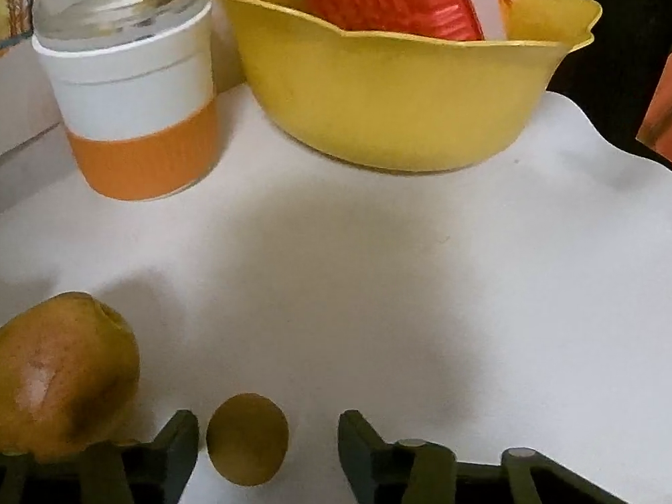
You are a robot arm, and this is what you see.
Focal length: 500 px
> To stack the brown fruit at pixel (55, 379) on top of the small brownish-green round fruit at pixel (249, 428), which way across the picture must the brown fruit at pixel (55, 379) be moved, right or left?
Right
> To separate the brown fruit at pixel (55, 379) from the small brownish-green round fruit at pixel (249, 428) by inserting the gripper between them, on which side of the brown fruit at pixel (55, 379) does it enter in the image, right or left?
Right
